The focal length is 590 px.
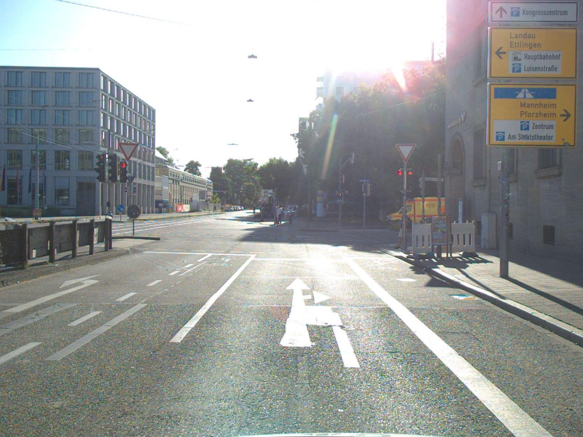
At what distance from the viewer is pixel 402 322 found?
325 inches

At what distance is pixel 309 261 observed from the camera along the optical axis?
59.2 feet

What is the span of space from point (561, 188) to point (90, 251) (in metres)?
13.9

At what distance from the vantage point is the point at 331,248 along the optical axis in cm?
2485

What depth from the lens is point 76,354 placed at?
243 inches

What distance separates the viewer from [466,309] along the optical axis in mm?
9553

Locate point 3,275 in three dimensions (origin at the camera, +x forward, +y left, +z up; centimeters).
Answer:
(1178, 565, -107)

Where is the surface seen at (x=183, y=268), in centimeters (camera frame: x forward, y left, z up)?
(1499, 274, -121)

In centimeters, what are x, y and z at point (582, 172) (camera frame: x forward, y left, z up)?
(1540, -776, 118)

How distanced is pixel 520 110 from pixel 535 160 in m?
6.07

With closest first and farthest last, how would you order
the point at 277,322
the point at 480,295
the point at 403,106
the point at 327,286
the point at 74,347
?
the point at 74,347 → the point at 277,322 → the point at 480,295 → the point at 327,286 → the point at 403,106

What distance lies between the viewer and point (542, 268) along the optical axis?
14.1 meters

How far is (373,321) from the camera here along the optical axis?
27.2 feet

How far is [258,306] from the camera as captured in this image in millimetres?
9381

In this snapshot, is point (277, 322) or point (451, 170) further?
point (451, 170)

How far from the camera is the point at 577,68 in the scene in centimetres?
1296

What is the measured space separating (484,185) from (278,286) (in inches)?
568

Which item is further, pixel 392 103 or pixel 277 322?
pixel 392 103

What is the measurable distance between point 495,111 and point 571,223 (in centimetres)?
493

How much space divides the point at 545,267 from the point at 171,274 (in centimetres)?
917

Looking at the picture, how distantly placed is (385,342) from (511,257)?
39.8ft

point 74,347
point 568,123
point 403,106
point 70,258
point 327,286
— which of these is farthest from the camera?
point 403,106

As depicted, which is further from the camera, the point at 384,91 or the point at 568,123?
the point at 384,91
